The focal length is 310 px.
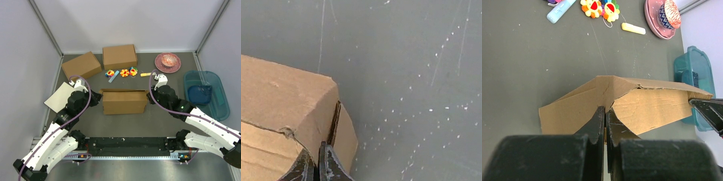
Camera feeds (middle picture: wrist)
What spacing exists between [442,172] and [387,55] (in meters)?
0.132

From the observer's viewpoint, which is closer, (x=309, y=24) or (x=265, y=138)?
(x=265, y=138)

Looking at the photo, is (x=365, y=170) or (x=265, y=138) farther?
(x=365, y=170)

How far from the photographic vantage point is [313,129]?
0.513 ft

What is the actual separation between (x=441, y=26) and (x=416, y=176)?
15.8 cm

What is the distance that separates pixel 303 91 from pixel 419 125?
0.184 metres

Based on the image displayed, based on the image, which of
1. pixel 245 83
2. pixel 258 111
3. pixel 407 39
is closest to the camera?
pixel 258 111

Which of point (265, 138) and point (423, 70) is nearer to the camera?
point (265, 138)

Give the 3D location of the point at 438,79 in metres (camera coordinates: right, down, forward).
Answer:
(0.077, -0.011, 0.332)

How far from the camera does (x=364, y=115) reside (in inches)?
13.10

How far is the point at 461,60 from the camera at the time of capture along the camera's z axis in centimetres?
33.3

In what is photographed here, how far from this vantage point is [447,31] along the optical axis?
0.343 m

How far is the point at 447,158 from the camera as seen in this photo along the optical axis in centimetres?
31.2

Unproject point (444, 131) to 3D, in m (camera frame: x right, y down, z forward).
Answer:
(0.081, 0.041, 0.319)

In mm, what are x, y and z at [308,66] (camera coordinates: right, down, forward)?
(-60, -27, 355)

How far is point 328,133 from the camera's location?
17.9cm

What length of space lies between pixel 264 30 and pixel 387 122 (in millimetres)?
184

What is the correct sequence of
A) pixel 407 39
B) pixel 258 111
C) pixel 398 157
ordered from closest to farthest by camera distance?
1. pixel 258 111
2. pixel 398 157
3. pixel 407 39

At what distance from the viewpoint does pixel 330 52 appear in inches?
13.98

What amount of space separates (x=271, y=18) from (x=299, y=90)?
9.42 inches

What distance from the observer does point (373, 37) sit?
35.2 cm

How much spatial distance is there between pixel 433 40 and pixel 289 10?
0.560ft

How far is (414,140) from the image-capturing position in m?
0.320
